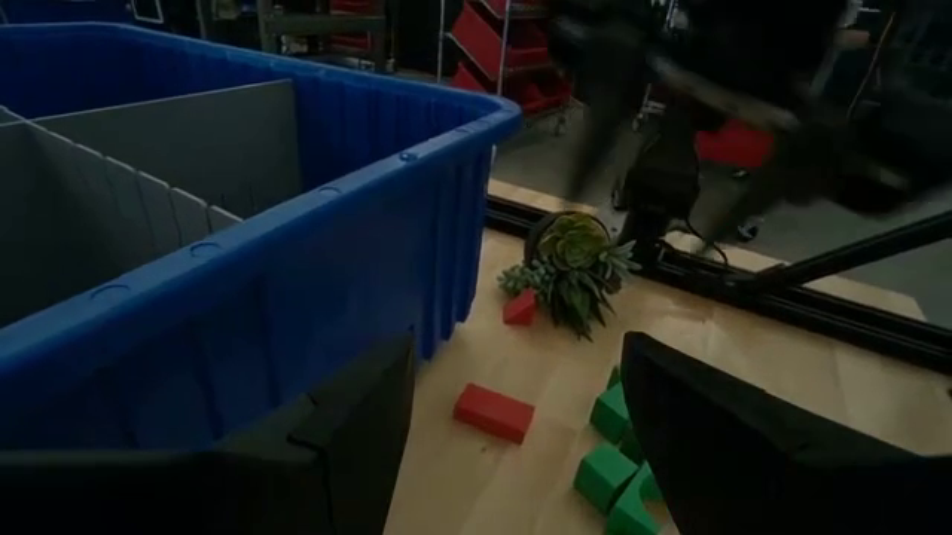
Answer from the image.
Query: Would it be incorrect to say the green block at pixel (x=606, y=468) sits farther from the lens than the plant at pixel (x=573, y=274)?
A: no
B: yes
Result: B
Query: In a Cartesian frame with y pointing up over the image, would subtracting the y of the plant from the y of the green block at pixel (x=606, y=468) give a negative or positive number?
A: negative
B: positive
Result: A
Query: Suppose you list the objects from nearest to farthest relative to the camera. Is the green block at pixel (x=606, y=468) listed earlier than the plant?
A: yes
B: no
Result: A
